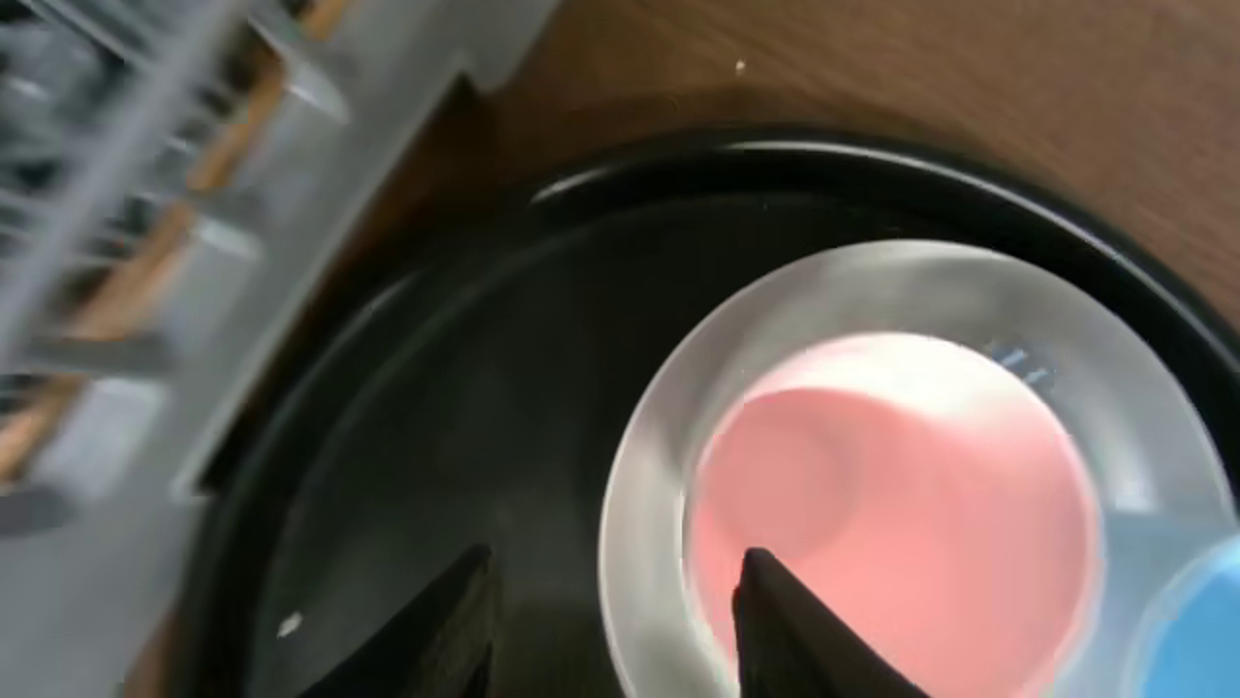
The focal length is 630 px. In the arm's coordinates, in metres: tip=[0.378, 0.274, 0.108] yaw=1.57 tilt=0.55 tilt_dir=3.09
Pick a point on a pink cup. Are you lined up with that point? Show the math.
Pink cup: at (911, 507)
Where the gripper would land: (607, 503)
Gap right in the image ~ 0.100 m
Gap up in the image ~ -0.004 m
Image right, in the arm's axes = (cos(yaw), sin(yaw)) = (cos(1.57), sin(1.57)) = (0.001, 1.000)
Image up, in the arm's axes = (-sin(yaw), cos(yaw)) = (-1.000, 0.001)
Move = gap right * image right + gap up * image up = 0.100 * (0.001, 1.000) + (-0.004) * (-1.000, 0.001) = (0.004, 0.100) m
New position = tip + move = (0.378, 0.274) + (0.004, 0.100) = (0.382, 0.374) m
Length of the move = sqrt(0.004**2 + 0.100**2) = 0.100 m
Lined up (within 0.02 m)? 0.100 >= 0.02, so no
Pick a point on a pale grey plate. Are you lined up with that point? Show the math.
Pale grey plate: at (659, 466)
Where the gripper would land: (607, 503)
Gap right in the image ~ 0.016 m
Gap up in the image ~ 0.009 m
Image right, in the arm's axes = (cos(yaw), sin(yaw)) = (cos(1.57), sin(1.57)) = (0.001, 1.000)
Image up, in the arm's axes = (-sin(yaw), cos(yaw)) = (-1.000, 0.001)
Move = gap right * image right + gap up * image up = 0.016 * (0.001, 1.000) + 0.009 * (-1.000, 0.001) = (-0.009, 0.016) m
New position = tip + move = (0.378, 0.274) + (-0.009, 0.016) = (0.369, 0.290) m
Length of the move = sqrt((-0.009)**2 + 0.016**2) = 0.018 m
Lined up (within 0.02 m)? 0.018 < 0.02, so yes
